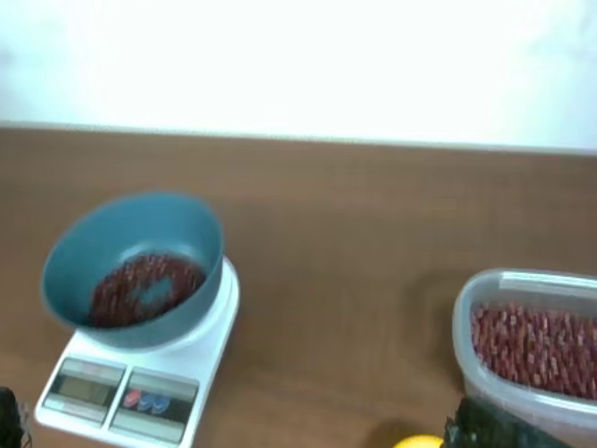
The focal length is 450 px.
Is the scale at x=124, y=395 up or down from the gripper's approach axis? down
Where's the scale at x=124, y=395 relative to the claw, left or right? left
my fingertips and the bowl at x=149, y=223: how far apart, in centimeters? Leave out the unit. 40.3
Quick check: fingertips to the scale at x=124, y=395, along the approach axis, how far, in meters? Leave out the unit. 0.242
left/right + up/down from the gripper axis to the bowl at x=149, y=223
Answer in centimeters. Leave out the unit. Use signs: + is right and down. -9.8, 10.3
